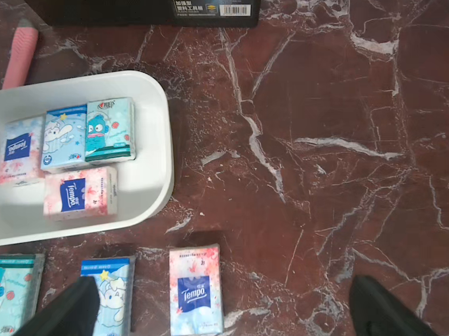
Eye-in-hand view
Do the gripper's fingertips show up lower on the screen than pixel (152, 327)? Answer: No.
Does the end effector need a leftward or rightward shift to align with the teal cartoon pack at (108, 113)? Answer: The teal cartoon pack at (108, 113) lies to the gripper's left.
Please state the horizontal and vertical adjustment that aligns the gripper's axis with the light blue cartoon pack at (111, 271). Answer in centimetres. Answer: In the end effector's frame, pointing the fingers straight at the light blue cartoon pack at (111, 271) calls for a shift of 11.9 centimetres to the left and 15.8 centimetres down.
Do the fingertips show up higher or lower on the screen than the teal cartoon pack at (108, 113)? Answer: In the picture, the fingertips appear lower than the teal cartoon pack at (108, 113).
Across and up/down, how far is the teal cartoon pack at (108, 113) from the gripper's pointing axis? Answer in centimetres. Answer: To center the teal cartoon pack at (108, 113) on the tool axis, the gripper moves 14.4 centimetres to the left and 3.6 centimetres down.
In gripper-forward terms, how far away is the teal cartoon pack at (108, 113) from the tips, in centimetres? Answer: For the fingertips to be even with the teal cartoon pack at (108, 113), the arm must advance 24.5 centimetres.
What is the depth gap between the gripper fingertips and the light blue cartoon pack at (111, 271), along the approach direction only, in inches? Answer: Moving straight along its axis, the tool tip reaches the level of the light blue cartoon pack at (111, 271) after 5.1 inches.
